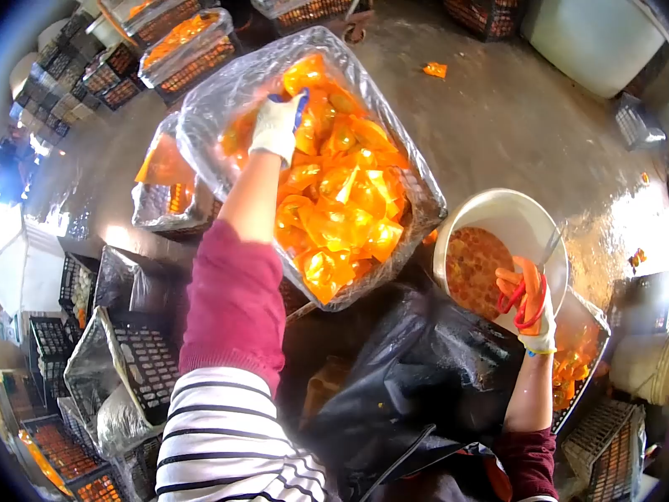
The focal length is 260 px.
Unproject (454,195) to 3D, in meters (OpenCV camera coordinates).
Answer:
(0.435, -0.200, 0.851)

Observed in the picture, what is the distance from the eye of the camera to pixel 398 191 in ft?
1.64

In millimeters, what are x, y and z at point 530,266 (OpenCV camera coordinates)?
(312, 27, 323)

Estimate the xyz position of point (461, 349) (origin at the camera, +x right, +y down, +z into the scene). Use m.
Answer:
(0.180, 0.143, 0.318)

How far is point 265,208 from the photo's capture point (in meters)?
0.31

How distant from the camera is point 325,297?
17.74 inches

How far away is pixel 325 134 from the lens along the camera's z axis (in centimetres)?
45.7

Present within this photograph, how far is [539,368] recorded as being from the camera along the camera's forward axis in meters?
0.26

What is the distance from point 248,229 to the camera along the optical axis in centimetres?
29.5

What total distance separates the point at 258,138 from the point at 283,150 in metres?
0.04

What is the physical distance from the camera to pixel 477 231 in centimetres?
64.2

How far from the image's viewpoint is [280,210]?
0.43 meters

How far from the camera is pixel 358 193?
433mm
